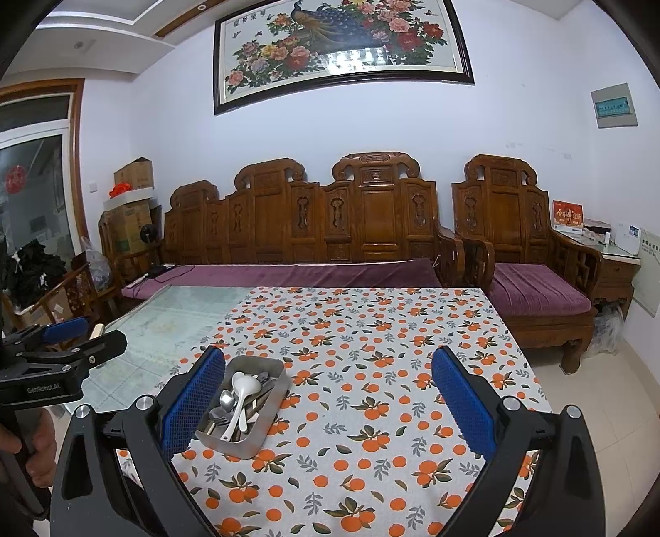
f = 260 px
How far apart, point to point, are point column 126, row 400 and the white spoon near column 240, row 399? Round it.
Approx. 0.3 meters.
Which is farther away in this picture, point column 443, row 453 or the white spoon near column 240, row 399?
The white spoon near column 240, row 399.
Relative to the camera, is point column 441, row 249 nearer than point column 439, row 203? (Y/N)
Y.
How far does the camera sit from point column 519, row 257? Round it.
Approx. 1.2 meters.
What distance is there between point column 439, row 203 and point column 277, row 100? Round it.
Approx. 1.2 meters.
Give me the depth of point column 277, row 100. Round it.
Approx. 1.4 meters.
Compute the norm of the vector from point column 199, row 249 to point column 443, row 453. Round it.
Approx. 2.0 meters.
